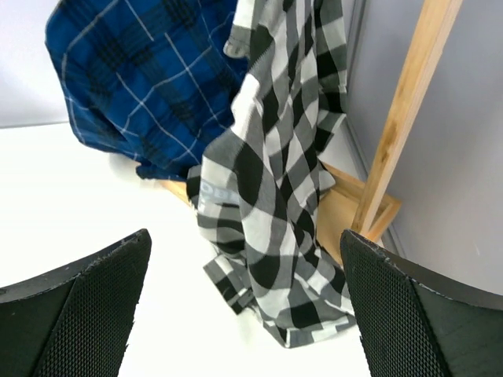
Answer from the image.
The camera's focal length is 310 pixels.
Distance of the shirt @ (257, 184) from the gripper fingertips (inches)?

3.7

